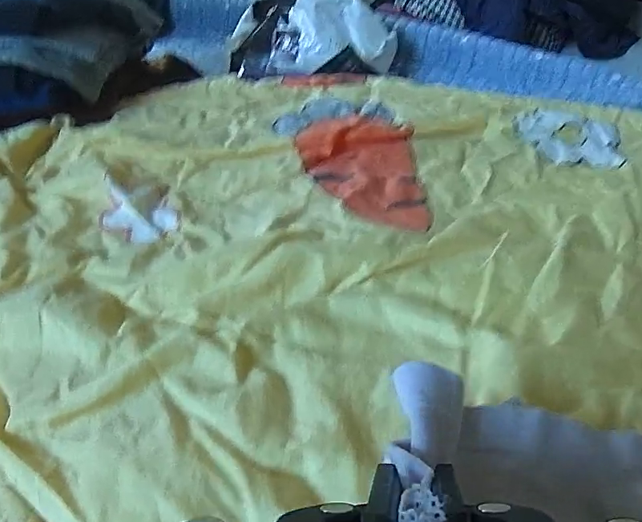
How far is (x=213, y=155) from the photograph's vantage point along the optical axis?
0.411 m

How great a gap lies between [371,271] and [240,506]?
0.144m

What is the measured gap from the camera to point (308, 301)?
288 millimetres

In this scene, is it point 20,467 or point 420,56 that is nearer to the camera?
point 20,467

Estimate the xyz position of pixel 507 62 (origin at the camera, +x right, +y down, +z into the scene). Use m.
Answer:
(0.194, -0.220, 0.603)

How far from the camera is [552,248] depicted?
12.86 inches

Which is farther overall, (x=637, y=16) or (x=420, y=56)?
(x=637, y=16)

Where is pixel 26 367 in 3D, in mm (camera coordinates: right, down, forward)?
(-139, 45, 252)

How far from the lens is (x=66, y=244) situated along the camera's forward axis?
0.332 m

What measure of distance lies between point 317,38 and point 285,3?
0.066 m

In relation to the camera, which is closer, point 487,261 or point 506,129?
point 487,261

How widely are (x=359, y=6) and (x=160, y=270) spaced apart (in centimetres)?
43.7

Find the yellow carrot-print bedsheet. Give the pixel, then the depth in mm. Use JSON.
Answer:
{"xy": [260, 300], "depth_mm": 287}

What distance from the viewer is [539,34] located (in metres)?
1.237

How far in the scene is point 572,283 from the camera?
11.95 inches

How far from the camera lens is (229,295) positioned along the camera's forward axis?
0.288 meters

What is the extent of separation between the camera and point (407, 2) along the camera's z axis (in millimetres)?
1388

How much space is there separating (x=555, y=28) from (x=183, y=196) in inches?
45.85
